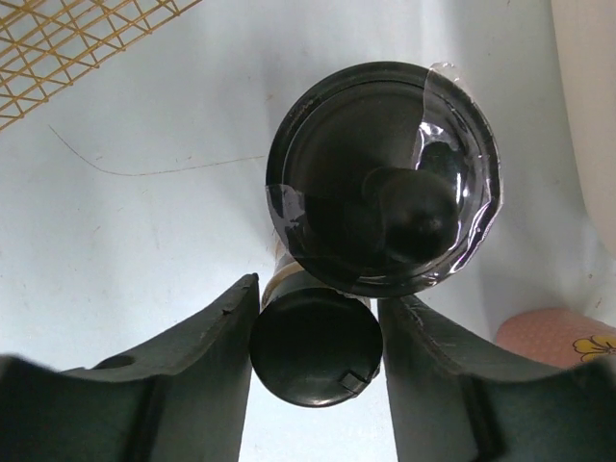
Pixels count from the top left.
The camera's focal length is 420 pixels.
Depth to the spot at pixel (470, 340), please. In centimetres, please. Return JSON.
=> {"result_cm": 8.7}
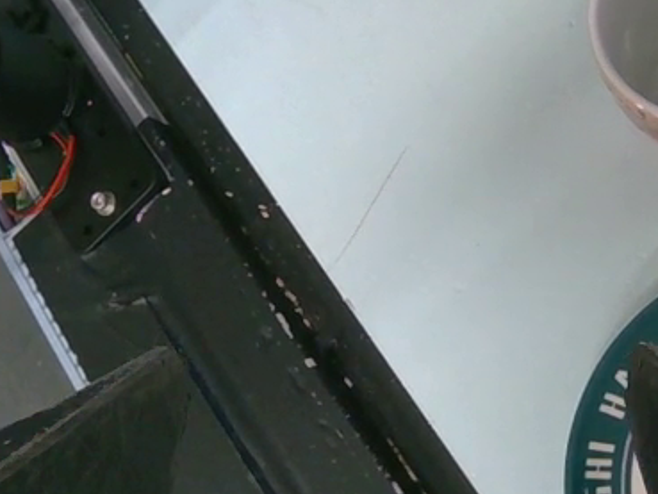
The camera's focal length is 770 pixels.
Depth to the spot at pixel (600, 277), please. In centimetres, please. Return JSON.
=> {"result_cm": 33.8}
